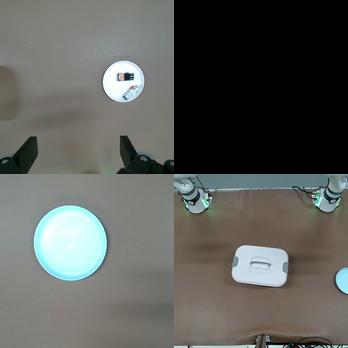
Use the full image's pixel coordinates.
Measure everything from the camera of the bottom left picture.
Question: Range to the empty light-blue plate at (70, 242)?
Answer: 54.3 centimeters

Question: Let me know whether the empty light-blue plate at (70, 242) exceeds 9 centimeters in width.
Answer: yes

